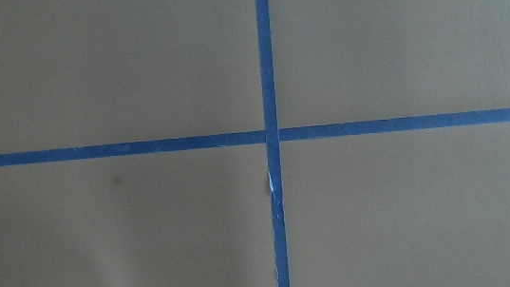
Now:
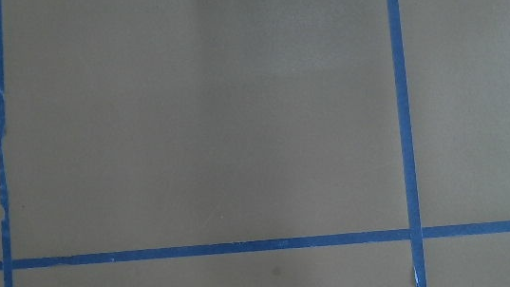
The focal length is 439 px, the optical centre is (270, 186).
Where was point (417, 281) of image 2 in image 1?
[272, 190]
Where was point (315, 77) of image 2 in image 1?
out of view
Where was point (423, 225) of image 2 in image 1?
[279, 126]
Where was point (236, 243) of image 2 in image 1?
[70, 149]
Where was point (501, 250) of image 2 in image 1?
[364, 153]
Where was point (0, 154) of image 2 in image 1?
out of view
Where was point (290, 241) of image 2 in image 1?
[132, 146]
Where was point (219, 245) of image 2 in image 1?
[52, 151]
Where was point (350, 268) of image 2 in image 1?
[199, 176]
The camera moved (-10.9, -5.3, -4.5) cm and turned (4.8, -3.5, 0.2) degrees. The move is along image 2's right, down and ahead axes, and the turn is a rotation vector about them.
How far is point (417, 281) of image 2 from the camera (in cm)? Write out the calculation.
Match in image 1: (272, 190)
Lens distortion: small
Without the rotation = (272, 190) rotated by (-4.8, 3.5, -0.2) degrees = (299, 227)
Disparity in x = 299 - 417 = -118 px
Pixels from centre = 299 - 270 = 29 px
Depth = (focal length * move right - pixels from centre * move ahead) / disparity = (439 * (-10.9) - 29 * (-4.5)) / (-118) = (-4785.1 - (-130.5)) / (-118) = -4654.6 / (-118) = 39.4 cm
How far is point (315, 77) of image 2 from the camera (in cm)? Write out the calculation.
Match in image 1: out of view, so can't triangulate
Depth by eye ≈ 41.5 cm
